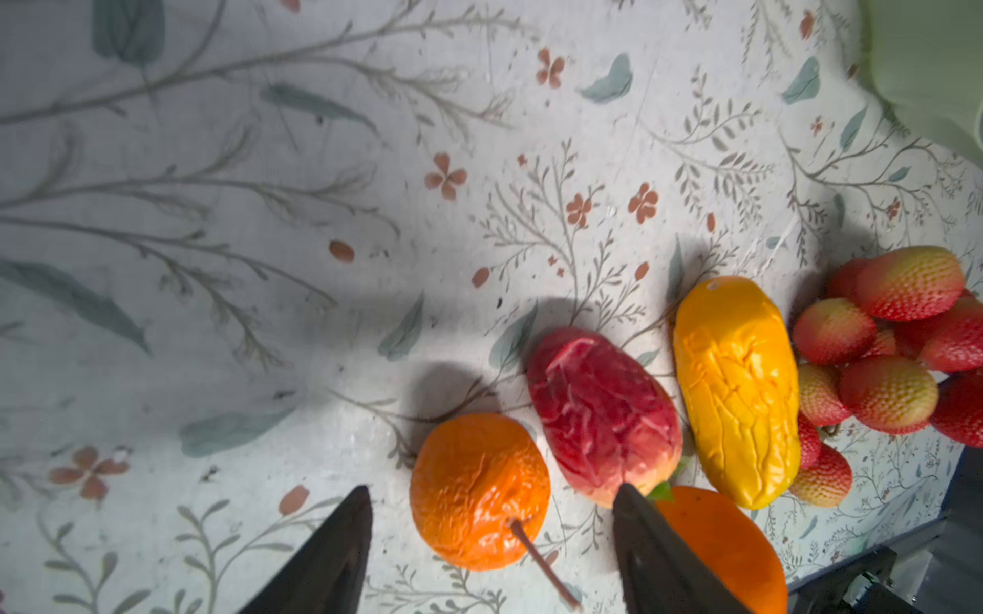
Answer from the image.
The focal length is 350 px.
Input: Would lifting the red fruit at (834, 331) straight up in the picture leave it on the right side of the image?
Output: yes
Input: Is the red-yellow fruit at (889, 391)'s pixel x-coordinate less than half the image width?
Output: no
